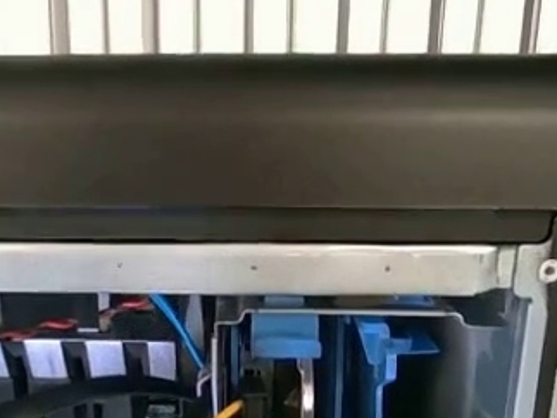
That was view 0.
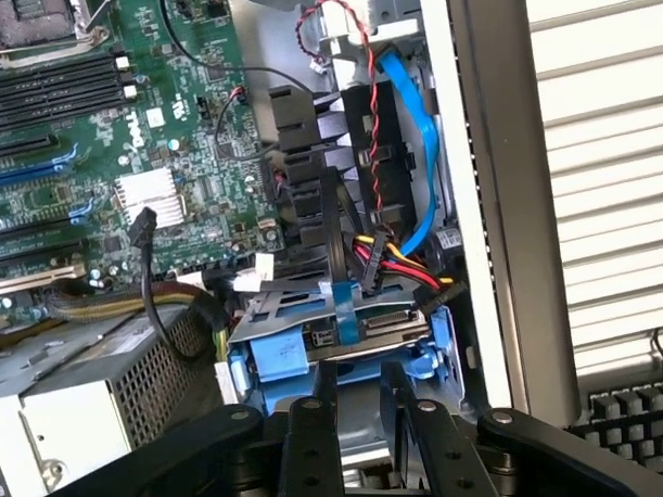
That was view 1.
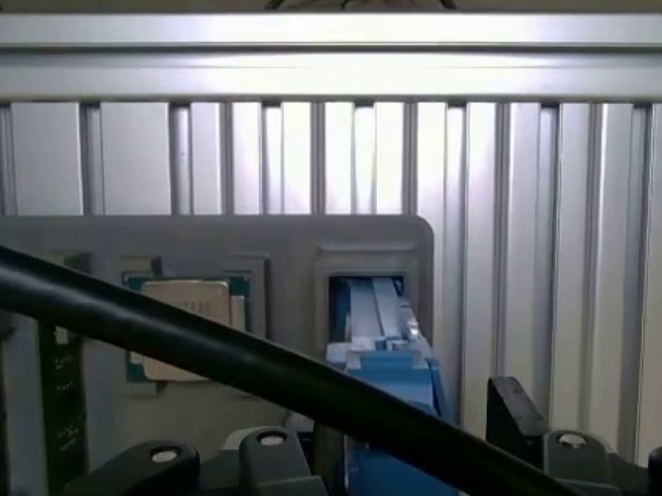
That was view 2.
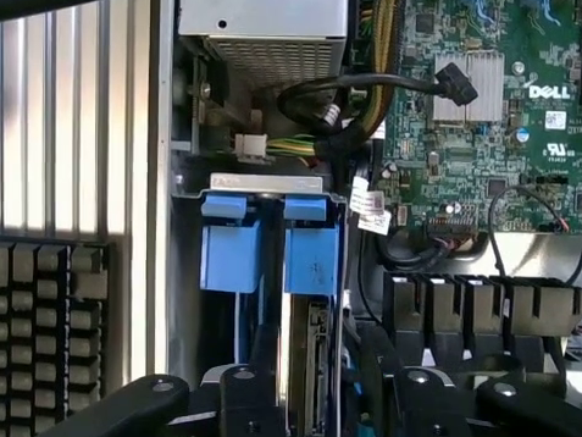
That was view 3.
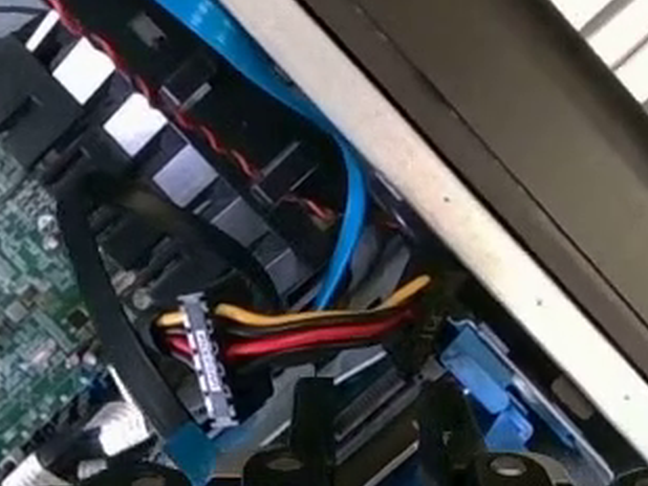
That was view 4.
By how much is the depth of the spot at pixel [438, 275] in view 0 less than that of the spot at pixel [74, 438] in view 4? 13.6 cm.
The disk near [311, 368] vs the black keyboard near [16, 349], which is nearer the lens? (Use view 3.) The disk.
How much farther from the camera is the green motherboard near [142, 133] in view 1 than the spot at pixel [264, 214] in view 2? 6.7 cm.
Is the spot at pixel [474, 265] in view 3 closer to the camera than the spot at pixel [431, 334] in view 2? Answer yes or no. No.
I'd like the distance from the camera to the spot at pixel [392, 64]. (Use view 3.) Approximately 24.0 cm.
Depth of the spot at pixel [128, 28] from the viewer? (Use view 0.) Approximately 30.6 cm.
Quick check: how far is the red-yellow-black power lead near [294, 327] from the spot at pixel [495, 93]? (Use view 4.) Approximately 5.9 cm.
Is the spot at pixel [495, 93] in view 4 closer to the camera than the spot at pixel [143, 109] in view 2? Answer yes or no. Yes.
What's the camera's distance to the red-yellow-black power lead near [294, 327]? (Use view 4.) Approximately 14.5 cm.
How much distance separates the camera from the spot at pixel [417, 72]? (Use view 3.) Approximately 31.8 cm.
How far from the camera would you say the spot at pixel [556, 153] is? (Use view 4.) Approximately 16.1 cm.
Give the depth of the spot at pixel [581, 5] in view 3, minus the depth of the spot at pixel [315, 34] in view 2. 4.9 cm.
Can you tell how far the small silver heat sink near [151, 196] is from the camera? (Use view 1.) Approximately 33.3 cm.
